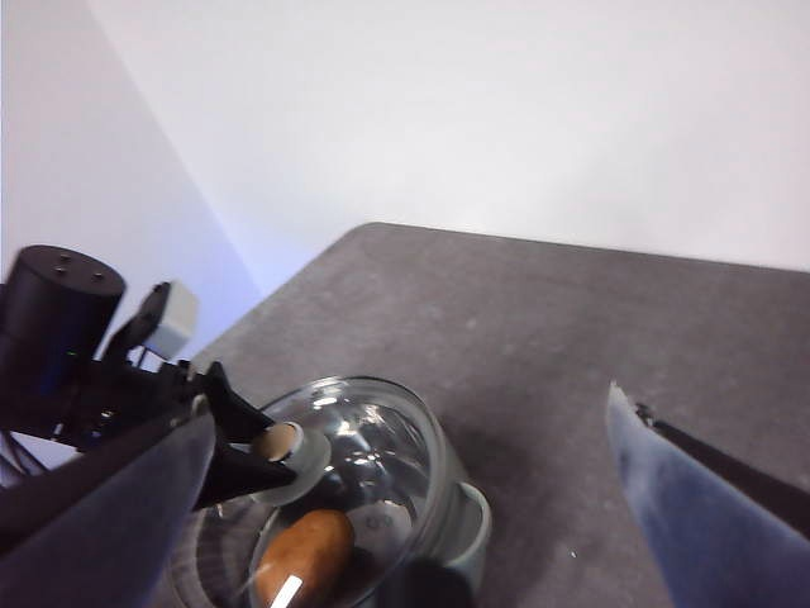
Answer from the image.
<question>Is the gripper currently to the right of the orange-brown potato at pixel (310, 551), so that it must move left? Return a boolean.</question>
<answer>True</answer>
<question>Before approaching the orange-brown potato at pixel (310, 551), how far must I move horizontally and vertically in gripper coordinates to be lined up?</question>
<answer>3.2 in to the left and 10.9 in down.</answer>
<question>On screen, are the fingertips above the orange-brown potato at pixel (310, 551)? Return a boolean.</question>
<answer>True.</answer>
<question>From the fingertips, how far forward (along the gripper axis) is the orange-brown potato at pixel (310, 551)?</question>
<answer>9.4 in.</answer>
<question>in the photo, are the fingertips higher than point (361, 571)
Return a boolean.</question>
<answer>True.</answer>
